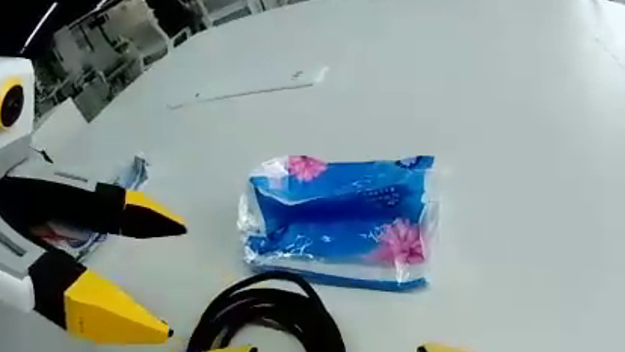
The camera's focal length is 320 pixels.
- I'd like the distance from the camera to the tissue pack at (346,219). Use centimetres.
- 21.4cm
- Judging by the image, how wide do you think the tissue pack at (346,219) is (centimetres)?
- 13.7cm
